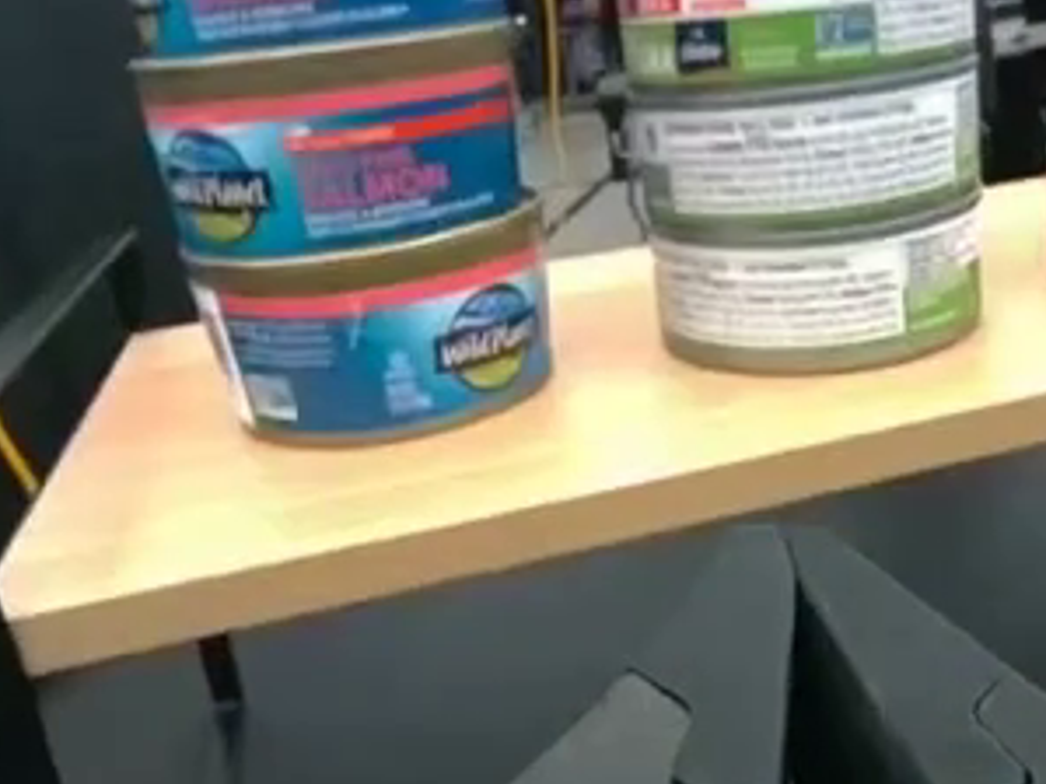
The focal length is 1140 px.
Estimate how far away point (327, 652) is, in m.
0.454
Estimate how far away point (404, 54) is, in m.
0.232
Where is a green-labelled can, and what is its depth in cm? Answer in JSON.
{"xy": [781, 302], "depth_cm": 26.4}
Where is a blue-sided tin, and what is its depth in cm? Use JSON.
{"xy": [330, 145], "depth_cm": 23.3}
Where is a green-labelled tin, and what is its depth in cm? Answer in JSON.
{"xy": [837, 1], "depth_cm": 23.8}
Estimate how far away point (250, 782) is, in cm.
38.4
